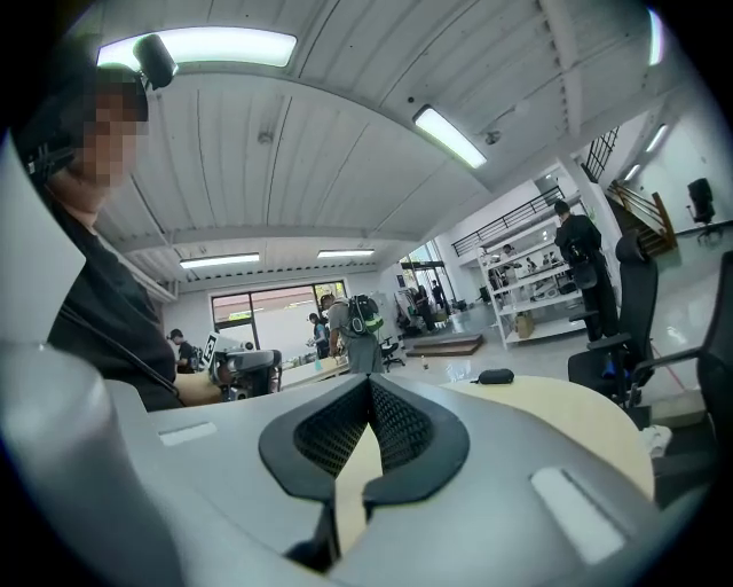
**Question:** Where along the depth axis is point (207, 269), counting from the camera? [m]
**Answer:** It's roughly 2.788 metres from the lens.

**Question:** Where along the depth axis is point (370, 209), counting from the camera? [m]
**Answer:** It's roughly 2.753 metres from the lens.

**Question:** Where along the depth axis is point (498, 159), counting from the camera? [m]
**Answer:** It's roughly 1.957 metres from the lens.

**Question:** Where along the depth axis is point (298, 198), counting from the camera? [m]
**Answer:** It's roughly 2.043 metres from the lens.

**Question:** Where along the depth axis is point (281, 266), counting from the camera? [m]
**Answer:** It's roughly 3.866 metres from the lens.

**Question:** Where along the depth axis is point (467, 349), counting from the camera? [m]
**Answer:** It's roughly 3.033 metres from the lens.

